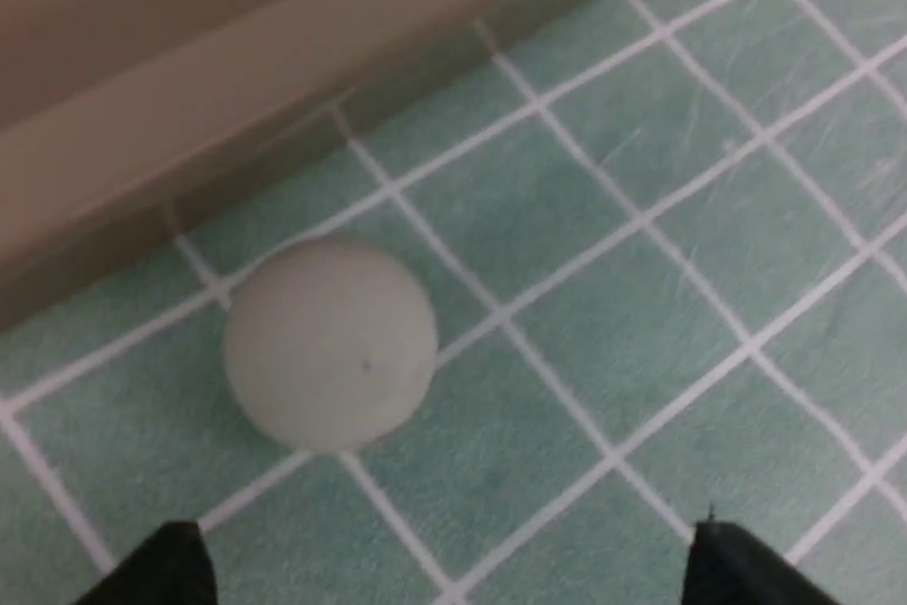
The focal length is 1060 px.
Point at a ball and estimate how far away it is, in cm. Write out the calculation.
Location: (332, 344)
Edges: (235, 400), (424, 286)
Size in pixels = sqrt((424 - 235)**2 + (400 - 286)**2) = 221 px
Actual size ~ 4.0 cm
Distance from the camera = focal length * actual size / size in pixels = 1060 * 4.0 / 221 = 19.2 cm
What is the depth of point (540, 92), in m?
0.27
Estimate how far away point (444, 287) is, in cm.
23.4
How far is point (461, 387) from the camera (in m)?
0.22
